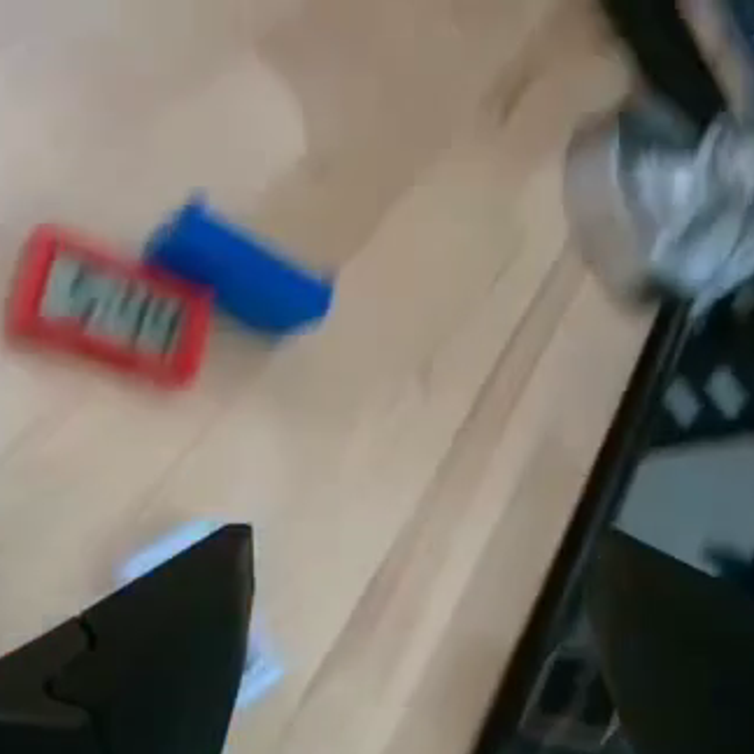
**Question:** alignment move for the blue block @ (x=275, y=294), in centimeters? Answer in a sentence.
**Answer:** Go 3.6 cm to the left and 0.8 cm up.

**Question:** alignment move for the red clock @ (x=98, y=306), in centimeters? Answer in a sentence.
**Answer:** Go 9.2 cm to the left and 0.9 cm up.

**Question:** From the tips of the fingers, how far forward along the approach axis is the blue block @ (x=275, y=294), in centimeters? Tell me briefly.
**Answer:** 17.4 cm or so.

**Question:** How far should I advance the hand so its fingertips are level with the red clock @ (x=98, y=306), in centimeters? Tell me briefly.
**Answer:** 14.7 cm more.

